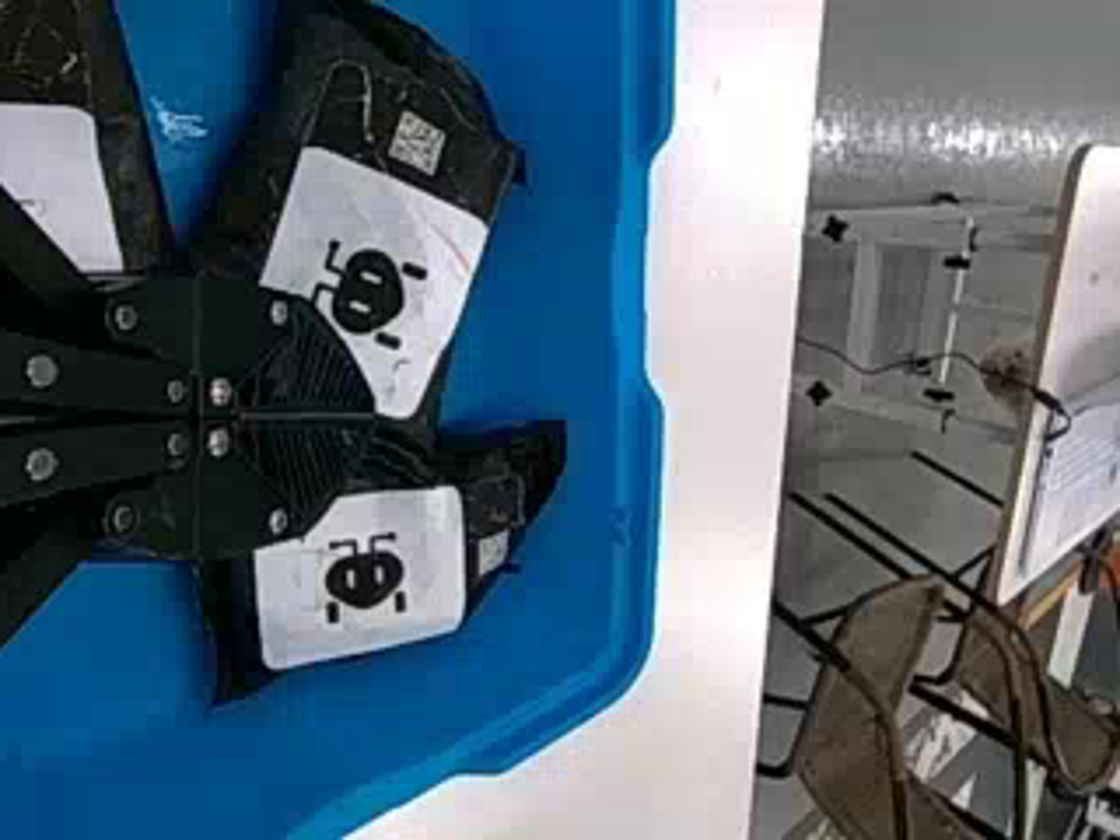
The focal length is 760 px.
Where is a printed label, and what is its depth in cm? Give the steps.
Position in the image: (376, 253)
Edges: (273, 247), (453, 324)
Size in the image = sqrt((453 - 273)^2 + (324 - 247)^2) = 196 px
True size ≈ 5.4 cm
Depth = focal length * true size / size in the image = 760 * 5.4 / 196 = 20.9 cm
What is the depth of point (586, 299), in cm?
25.7
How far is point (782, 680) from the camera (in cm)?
219.4
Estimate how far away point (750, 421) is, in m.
0.438
